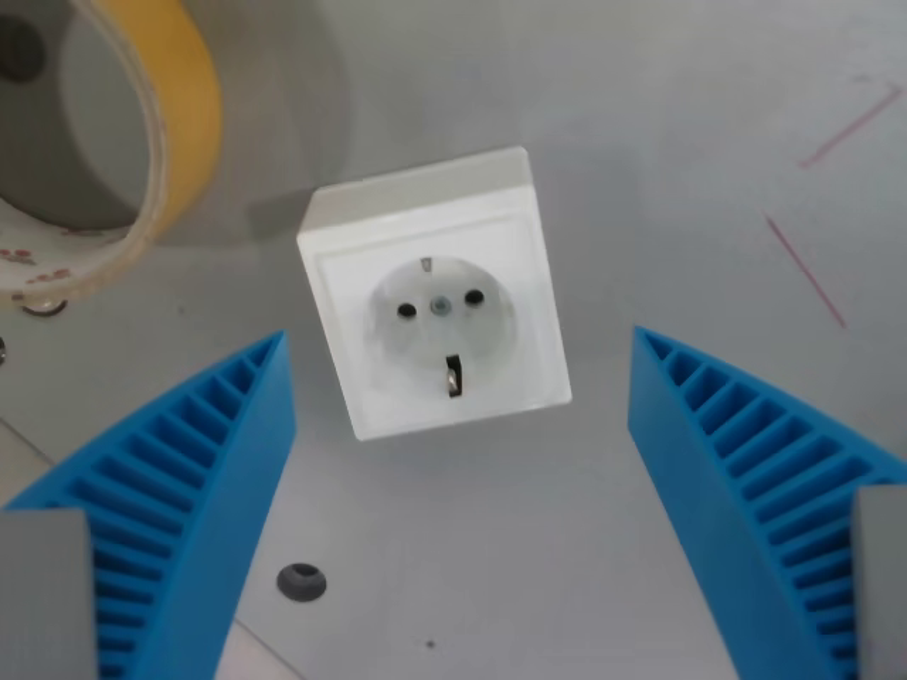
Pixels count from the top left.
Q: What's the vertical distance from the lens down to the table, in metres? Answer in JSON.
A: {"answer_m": 0.253}
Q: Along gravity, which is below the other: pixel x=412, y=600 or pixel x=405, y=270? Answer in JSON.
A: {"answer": "pixel x=412, y=600"}
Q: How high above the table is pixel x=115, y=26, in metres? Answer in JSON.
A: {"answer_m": 0.050}
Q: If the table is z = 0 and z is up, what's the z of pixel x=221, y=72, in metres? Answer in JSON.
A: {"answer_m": 0.000}
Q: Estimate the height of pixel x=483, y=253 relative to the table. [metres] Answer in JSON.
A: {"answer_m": 0.048}
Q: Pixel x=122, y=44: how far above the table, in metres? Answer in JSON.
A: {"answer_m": 0.049}
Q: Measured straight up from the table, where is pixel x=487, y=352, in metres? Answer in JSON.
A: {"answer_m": 0.041}
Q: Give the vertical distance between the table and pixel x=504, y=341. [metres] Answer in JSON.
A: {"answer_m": 0.045}
